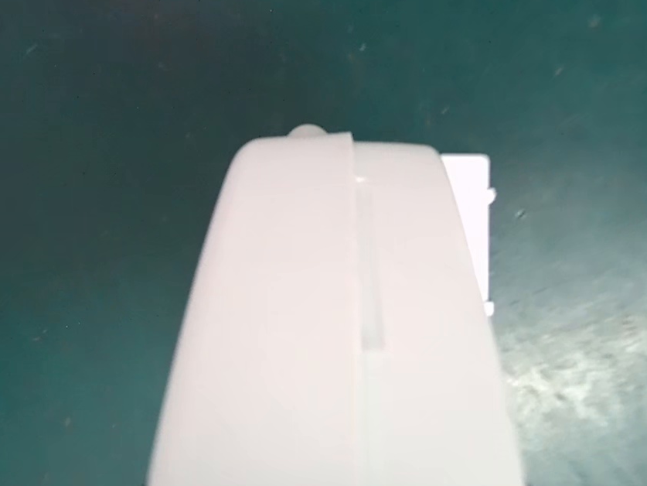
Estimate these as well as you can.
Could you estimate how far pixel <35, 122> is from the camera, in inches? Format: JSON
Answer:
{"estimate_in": 7}
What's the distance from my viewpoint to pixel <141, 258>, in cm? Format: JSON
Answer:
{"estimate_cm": 18}
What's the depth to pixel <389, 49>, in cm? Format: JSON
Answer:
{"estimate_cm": 16}
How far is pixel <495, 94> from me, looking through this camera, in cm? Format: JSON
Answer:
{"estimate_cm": 16}
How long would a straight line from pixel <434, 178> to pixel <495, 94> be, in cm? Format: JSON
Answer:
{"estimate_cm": 9}
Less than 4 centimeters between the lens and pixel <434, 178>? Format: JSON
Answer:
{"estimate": false}
